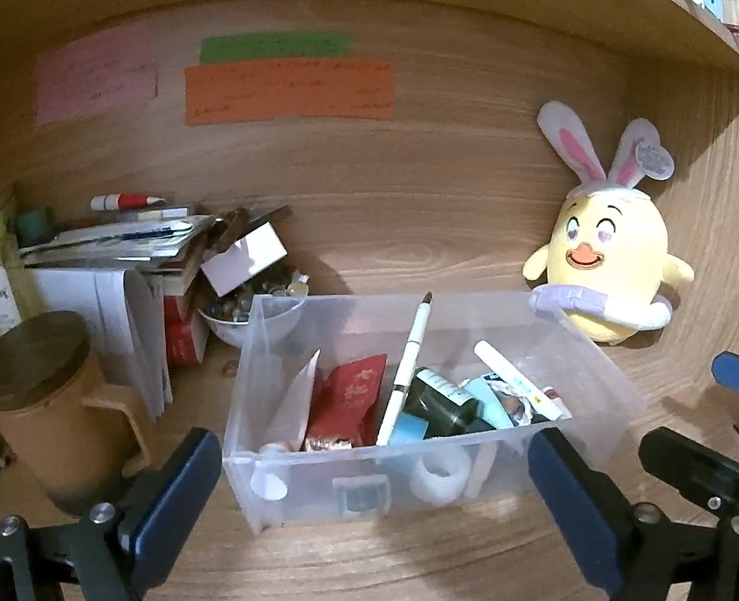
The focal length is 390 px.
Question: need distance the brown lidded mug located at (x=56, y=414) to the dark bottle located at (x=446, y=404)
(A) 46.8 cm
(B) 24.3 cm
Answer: (B) 24.3 cm

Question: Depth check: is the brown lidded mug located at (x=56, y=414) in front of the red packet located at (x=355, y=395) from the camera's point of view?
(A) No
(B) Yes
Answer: (B) Yes

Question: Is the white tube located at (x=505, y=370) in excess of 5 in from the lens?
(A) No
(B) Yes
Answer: (B) Yes

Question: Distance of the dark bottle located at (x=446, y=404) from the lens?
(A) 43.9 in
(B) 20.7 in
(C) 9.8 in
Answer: (C) 9.8 in

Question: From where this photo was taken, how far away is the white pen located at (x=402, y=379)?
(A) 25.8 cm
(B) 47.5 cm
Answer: (A) 25.8 cm

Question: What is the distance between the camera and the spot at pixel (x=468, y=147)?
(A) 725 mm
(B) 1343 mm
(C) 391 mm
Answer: (C) 391 mm

